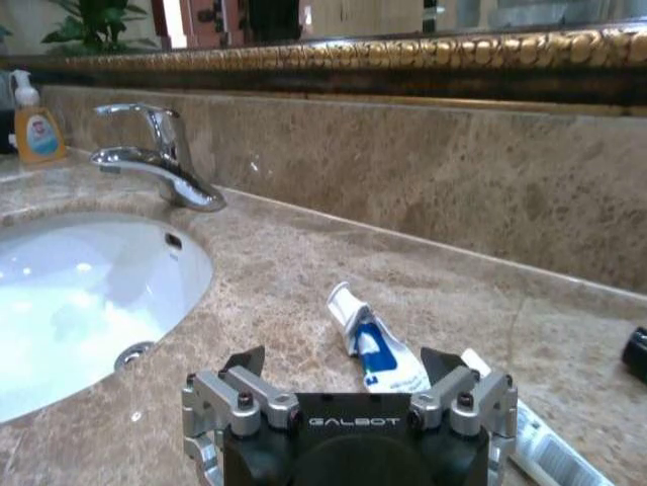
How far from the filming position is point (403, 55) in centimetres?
36.8

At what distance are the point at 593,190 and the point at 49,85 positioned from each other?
1.212 metres

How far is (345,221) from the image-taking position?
46.9 centimetres

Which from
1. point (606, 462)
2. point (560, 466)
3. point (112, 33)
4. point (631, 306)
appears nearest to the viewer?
point (560, 466)

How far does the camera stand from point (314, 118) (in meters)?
0.461

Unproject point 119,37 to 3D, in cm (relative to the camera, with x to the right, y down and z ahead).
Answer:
(-68.0, -52.4, 107.1)

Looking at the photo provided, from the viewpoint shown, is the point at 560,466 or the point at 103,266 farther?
the point at 103,266

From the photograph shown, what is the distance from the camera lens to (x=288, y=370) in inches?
10.15

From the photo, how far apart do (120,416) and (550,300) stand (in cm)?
37.2

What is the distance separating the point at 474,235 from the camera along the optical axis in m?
0.380

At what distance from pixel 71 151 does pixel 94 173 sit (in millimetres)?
263

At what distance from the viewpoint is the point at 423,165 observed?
39.4 centimetres

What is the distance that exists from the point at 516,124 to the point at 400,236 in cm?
15.8

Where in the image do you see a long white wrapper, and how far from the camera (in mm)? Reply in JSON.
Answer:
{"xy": [541, 436], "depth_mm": 184}

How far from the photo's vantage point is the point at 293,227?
462 millimetres

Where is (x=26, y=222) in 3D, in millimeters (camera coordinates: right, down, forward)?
(-520, -37, 566)

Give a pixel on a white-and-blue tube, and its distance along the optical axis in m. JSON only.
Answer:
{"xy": [370, 341], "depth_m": 0.252}

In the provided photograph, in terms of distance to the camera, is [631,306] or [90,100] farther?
[90,100]

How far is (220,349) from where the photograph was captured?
278mm
